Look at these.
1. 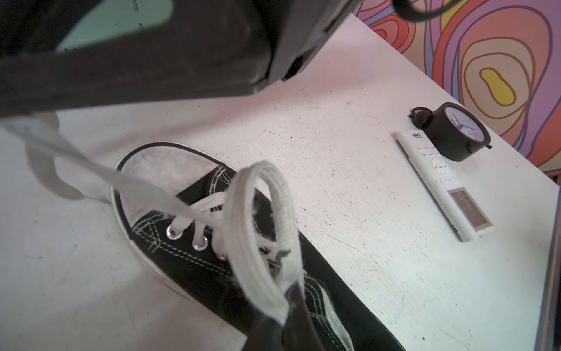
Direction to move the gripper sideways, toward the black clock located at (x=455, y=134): right.
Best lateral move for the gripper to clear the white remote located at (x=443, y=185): left.
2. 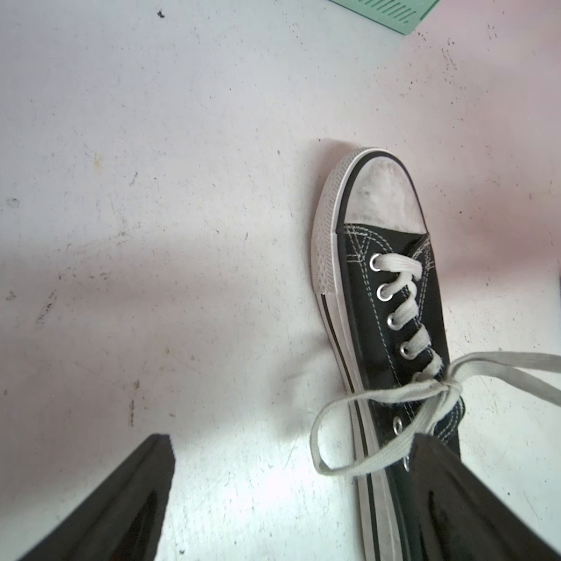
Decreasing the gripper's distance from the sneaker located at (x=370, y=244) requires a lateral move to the right.
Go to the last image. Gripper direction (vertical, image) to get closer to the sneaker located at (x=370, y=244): up.
